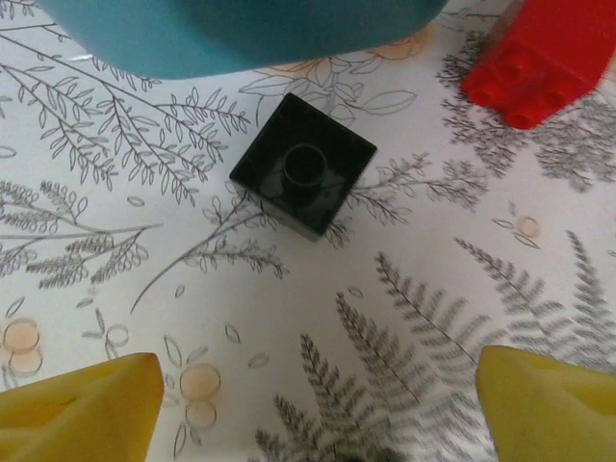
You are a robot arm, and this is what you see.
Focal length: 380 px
Suppose a grasp at the current spot misses the red lego @ (543, 64). Seen from the camera, which side of the empty grasp is the red lego @ (543, 64) on, left or right?
=> right
If you subtract the horizontal image position of the black lego @ (303, 178) from that of the red lego @ (543, 64), measured from the left edge, is the result positive?
=> yes
